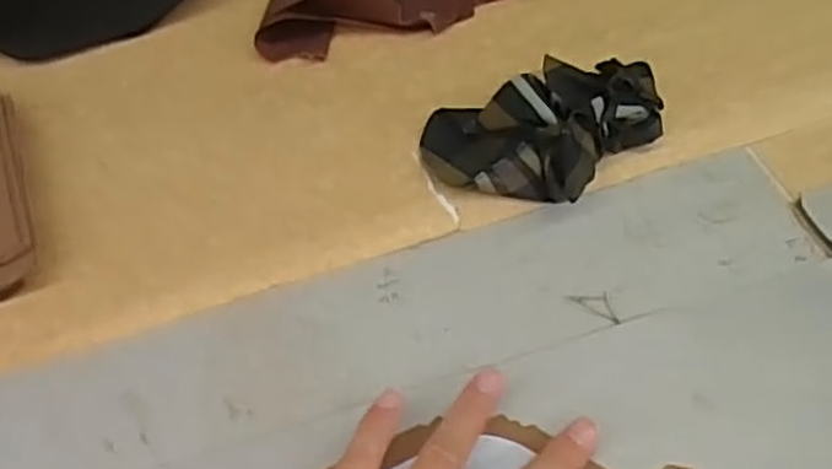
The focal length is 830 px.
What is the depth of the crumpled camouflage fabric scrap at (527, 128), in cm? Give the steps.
Opposite edges: (432, 176), (650, 67)
Actual size ~ 11.9 cm
Size in pixels = sqrt((650 - 432)**2 + (176 - 67)**2) = 244 px
Depth = focal length * actual size / size in pixels = 830 * 11.9 / 244 = 40.5 cm
